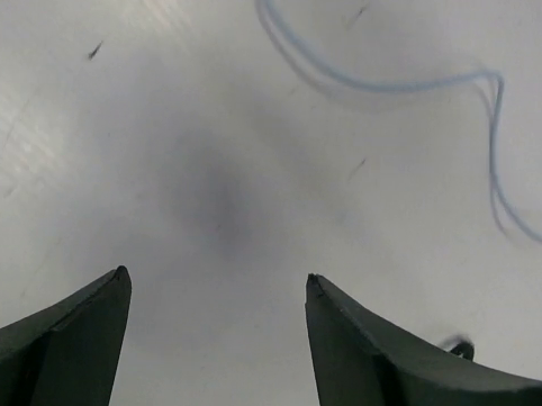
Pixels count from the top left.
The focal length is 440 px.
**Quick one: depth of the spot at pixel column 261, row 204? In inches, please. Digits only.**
10.6

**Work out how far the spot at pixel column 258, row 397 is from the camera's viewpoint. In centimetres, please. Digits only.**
31.8

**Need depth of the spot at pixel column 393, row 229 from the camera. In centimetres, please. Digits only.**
30.2

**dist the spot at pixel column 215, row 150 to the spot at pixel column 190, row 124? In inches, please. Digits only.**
0.8

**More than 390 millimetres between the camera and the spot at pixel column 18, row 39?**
no

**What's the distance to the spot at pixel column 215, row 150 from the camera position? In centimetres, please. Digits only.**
25.2

